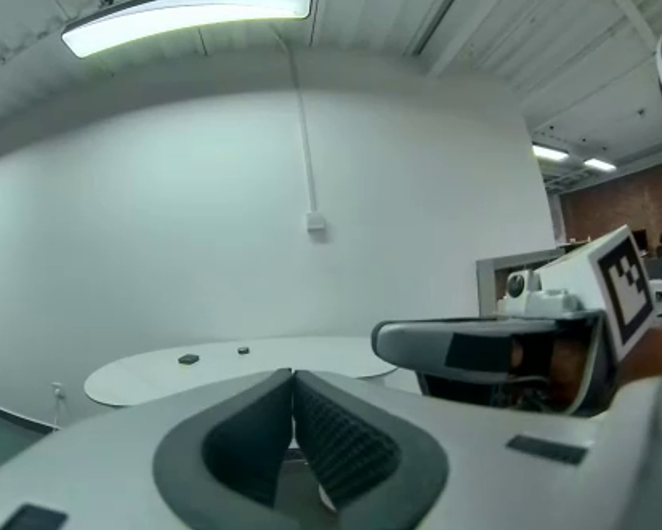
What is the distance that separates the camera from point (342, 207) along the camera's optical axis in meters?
1.311

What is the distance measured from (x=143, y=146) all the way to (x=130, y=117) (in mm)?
276

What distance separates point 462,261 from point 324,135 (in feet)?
3.724

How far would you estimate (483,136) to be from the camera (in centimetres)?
154.7

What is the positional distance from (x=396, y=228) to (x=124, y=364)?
4.997ft

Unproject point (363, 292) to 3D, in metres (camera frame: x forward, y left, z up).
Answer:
(1.321, -0.174, -0.148)

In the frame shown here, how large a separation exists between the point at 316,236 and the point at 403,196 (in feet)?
1.876

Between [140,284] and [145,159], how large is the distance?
745mm

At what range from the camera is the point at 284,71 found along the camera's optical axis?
127.2 cm

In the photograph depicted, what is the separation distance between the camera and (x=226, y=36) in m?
1.087

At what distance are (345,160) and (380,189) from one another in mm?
261

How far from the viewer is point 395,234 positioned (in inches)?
53.87

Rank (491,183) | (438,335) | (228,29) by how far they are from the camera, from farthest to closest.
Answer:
1. (491,183)
2. (228,29)
3. (438,335)

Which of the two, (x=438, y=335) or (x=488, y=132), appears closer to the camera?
(x=438, y=335)

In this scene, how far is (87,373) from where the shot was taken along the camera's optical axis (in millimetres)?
996

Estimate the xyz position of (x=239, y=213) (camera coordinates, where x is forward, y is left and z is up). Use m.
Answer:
(1.201, 0.480, 0.272)

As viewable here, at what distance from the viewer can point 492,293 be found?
135.6 cm

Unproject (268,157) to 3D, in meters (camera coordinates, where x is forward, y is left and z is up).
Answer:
(1.239, 0.337, 0.600)

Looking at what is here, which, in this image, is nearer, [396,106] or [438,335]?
[438,335]

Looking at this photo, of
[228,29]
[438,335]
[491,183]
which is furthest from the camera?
[491,183]

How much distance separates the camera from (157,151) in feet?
3.645

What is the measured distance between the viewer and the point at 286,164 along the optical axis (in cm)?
125.7
